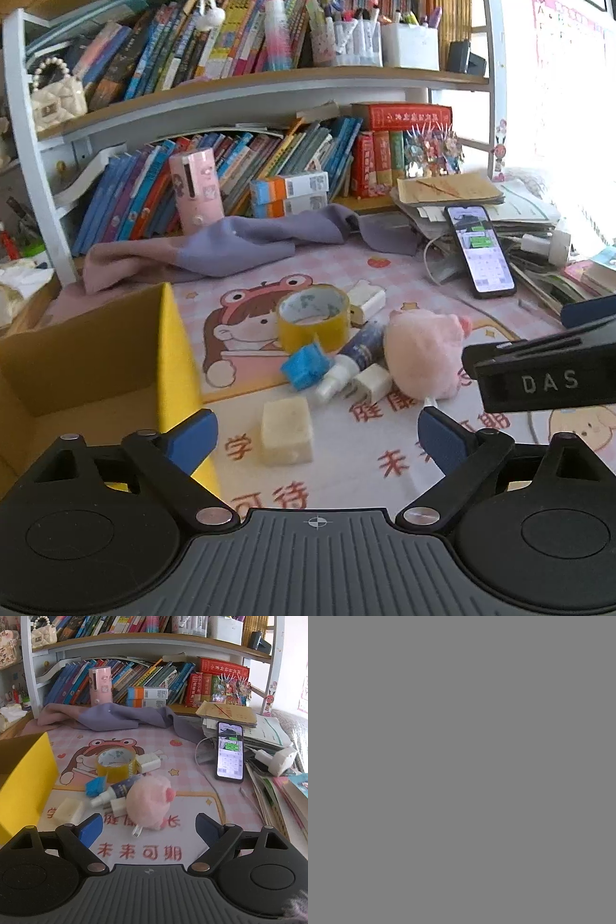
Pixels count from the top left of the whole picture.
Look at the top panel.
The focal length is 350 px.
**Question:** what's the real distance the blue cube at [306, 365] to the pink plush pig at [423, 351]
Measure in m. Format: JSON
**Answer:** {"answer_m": 0.118}

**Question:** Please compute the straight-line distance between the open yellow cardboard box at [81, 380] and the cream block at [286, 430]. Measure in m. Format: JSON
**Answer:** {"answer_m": 0.237}

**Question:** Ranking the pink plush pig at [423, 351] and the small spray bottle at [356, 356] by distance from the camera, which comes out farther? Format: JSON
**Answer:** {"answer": "small spray bottle"}

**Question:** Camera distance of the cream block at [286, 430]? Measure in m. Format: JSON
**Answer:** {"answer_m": 0.274}

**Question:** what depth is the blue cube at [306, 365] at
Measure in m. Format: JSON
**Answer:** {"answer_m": 0.347}

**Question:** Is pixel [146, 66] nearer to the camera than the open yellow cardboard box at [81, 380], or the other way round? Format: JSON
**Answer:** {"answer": "open yellow cardboard box at [81, 380]"}

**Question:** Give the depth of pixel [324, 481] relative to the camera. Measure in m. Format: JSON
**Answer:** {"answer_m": 0.258}

